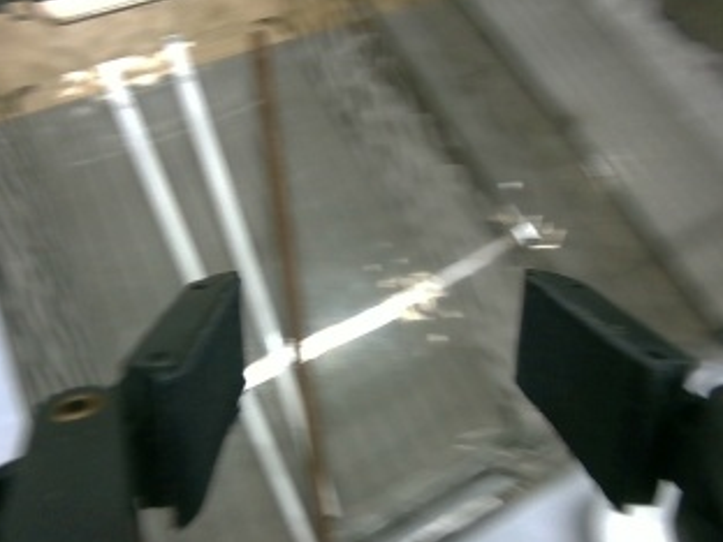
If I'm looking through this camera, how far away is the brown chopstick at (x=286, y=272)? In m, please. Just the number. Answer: 0.23
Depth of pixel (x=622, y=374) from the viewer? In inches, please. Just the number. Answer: 3
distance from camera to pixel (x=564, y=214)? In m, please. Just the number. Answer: 0.26
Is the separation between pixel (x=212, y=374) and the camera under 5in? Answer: Yes
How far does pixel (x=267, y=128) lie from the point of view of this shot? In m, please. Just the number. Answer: 0.25
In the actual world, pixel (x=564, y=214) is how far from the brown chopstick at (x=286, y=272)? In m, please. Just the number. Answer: 0.14
